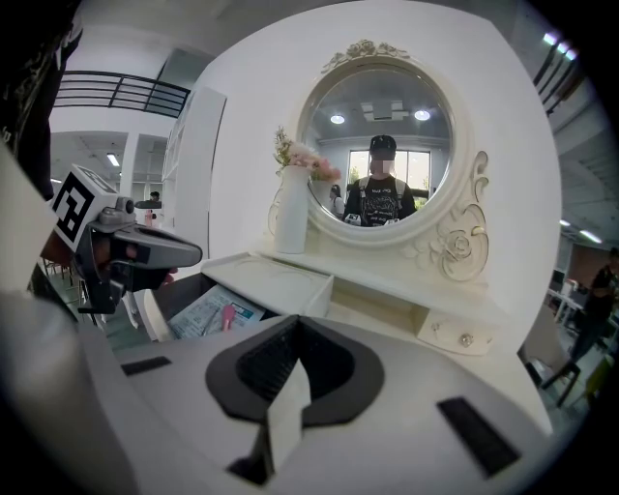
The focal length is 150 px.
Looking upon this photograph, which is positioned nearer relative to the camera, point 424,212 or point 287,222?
point 424,212

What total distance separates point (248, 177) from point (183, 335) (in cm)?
66.9

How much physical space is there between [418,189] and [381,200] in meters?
0.10

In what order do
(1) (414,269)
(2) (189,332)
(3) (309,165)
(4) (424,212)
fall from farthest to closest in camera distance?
(3) (309,165) → (1) (414,269) → (4) (424,212) → (2) (189,332)

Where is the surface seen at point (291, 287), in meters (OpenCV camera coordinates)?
(-0.022, 0.071, 0.248)

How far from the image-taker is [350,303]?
0.34 m

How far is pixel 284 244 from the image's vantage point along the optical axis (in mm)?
393

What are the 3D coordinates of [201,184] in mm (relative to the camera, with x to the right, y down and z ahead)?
(-723, -441, 858)

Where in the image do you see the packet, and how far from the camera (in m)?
[208, 312], 0.186 m

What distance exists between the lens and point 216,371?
4.2 cm

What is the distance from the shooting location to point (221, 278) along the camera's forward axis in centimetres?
24.4

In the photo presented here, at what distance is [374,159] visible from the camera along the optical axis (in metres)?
0.35

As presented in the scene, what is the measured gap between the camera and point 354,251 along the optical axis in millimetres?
384

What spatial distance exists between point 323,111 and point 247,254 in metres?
0.54

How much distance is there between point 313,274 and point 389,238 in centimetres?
20.0

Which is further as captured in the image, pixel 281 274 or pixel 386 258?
pixel 386 258

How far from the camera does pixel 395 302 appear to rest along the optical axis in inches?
12.42

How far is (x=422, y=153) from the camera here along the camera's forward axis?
0.28m
